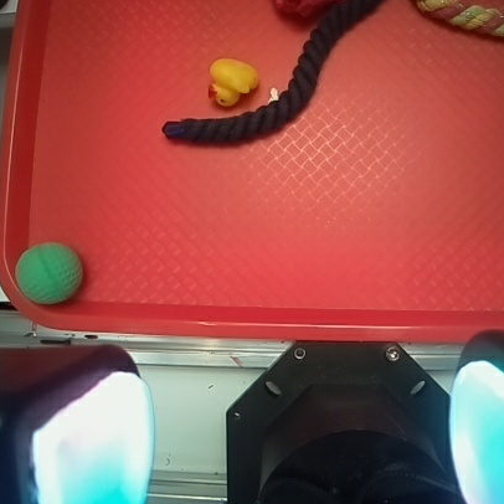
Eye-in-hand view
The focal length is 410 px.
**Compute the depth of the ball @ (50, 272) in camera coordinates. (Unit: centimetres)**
It's 27.1 centimetres away.

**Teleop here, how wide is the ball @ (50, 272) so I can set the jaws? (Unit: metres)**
About 0.045 metres.

